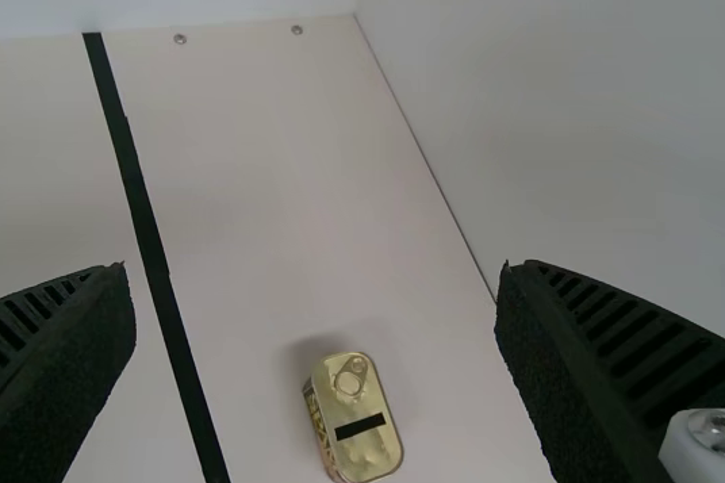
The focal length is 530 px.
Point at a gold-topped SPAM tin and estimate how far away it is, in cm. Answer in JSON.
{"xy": [351, 418], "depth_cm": 42.1}
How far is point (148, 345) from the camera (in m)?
0.446
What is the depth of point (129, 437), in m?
0.412
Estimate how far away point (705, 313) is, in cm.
36.7
